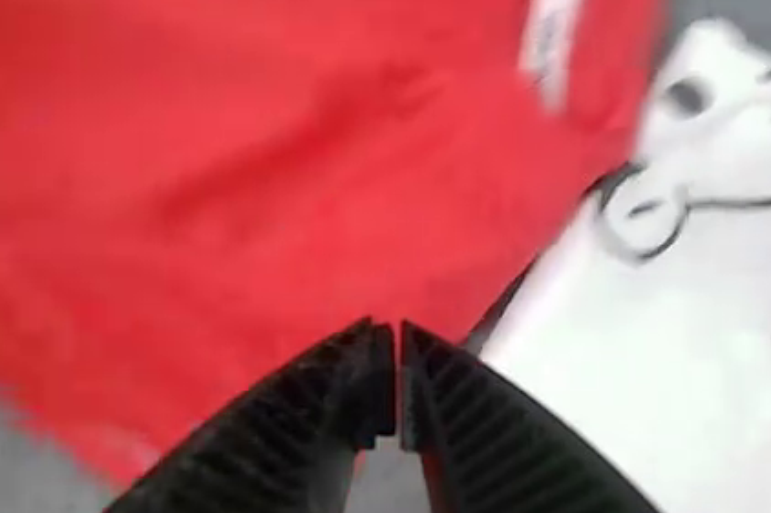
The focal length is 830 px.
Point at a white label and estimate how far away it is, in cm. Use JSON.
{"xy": [561, 10], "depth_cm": 22.3}
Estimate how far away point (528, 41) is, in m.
0.225
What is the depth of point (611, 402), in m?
0.235
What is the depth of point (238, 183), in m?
0.227
